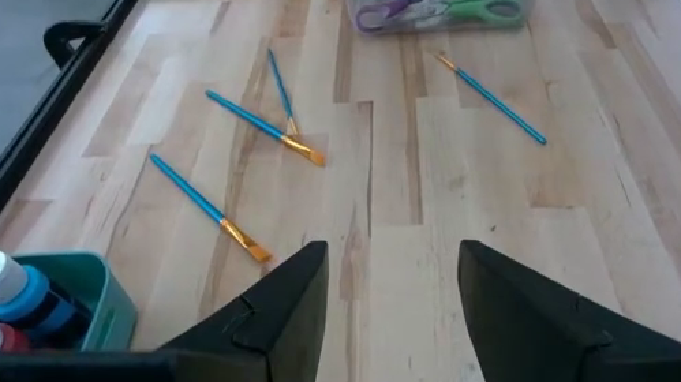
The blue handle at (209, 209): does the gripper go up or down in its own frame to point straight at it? down
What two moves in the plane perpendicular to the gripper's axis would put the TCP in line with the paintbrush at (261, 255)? left: 3.4 inches and down: 4.9 inches
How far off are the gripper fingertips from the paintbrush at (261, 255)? 10.6 inches
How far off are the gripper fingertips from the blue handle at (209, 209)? 12.4 inches
